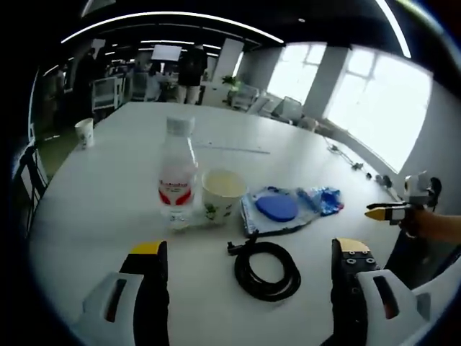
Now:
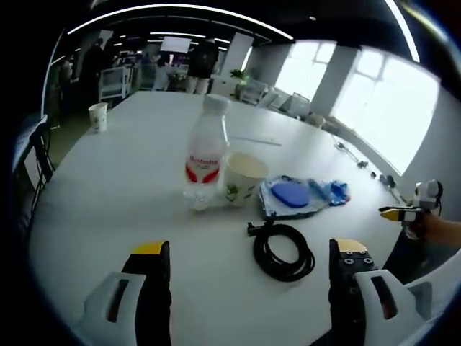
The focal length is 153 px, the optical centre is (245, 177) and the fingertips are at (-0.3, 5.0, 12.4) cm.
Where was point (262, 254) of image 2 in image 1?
[243, 274]
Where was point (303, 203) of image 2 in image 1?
[290, 216]
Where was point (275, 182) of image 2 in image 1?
[260, 194]
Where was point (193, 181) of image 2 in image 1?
[167, 203]
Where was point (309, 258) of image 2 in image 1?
[295, 276]
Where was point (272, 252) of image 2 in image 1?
[254, 272]
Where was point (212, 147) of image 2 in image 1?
[181, 169]
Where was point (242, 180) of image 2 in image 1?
[218, 199]
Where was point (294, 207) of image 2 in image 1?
[280, 221]
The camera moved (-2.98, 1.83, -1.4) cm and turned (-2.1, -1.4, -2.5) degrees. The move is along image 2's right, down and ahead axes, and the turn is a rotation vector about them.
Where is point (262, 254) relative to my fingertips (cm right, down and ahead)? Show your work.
Same point in image 1: (243, 274)
Lens distortion: too large to triangulate
Depth by eye ≈ 20.6 cm
Right of the camera ≈ 2.4 cm
Down from the camera ≈ 11.3 cm
Offset = (right, down, depth) - fingertips = (2.4, 11.3, 20.6) - (-0.3, 5.0, 12.4) = (2.7, 6.3, 8.2) cm
Is that point where the fingertips would close? no
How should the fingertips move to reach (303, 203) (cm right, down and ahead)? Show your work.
Same point in image 1: (290, 216)
Lens distortion: too large to triangulate
Depth by eye ≈ 33.1 cm
Right of the camera ≈ 13.3 cm
Down from the camera ≈ 5.9 cm
Offset = (right, down, depth) - fingertips = (13.3, 5.9, 33.1) - (-0.3, 5.0, 12.4) = (13.6, 0.9, 20.7) cm
Is that point where the fingertips would close? no
